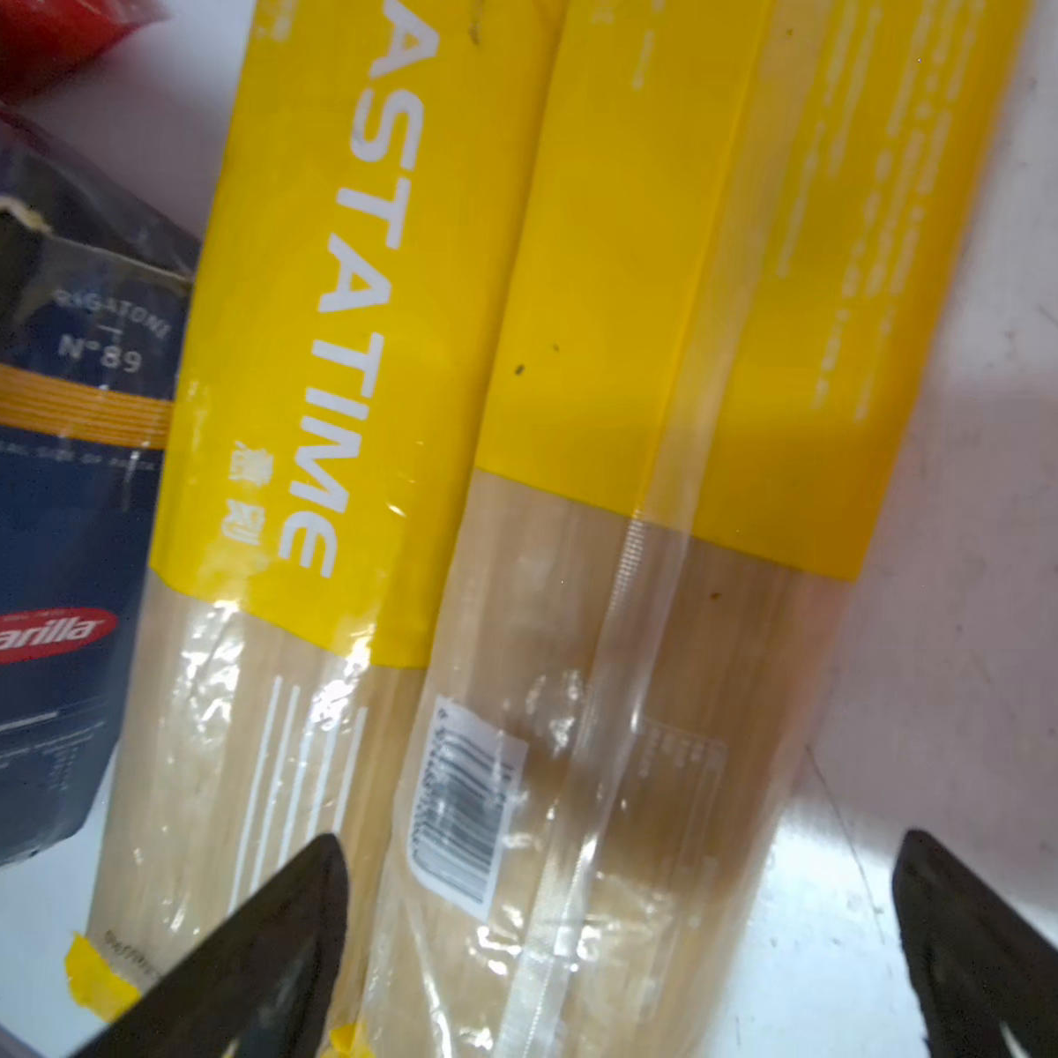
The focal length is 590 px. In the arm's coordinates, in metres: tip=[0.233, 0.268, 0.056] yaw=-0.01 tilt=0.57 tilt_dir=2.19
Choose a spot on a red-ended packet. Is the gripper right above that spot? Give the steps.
Red-ended packet: at (6, 46)
Where the gripper would land: (643, 803)
Gap right in the picture ~ -0.196 m
Gap up in the picture ~ 0.184 m
Picture right, in the arm's axes = (cos(yaw), sin(yaw)) = (cos(-0.01), sin(-0.01)) = (1.000, -0.010)
Picture up, in the arm's axes = (-sin(yaw), cos(yaw)) = (0.010, 1.000)
Move = gap right * picture right + gap up * picture up = -0.196 * (1.000, -0.010) + 0.184 * (0.010, 1.000) = (-0.194, 0.186) m
New position = tip + move = (0.233, 0.268) + (-0.194, 0.186) = (0.039, 0.454) m
Distance to move = sqrt((-0.194)**2 + 0.186**2) = 0.269 m
Lined up (within 0.02 m)? 0.269 >= 0.02, so no
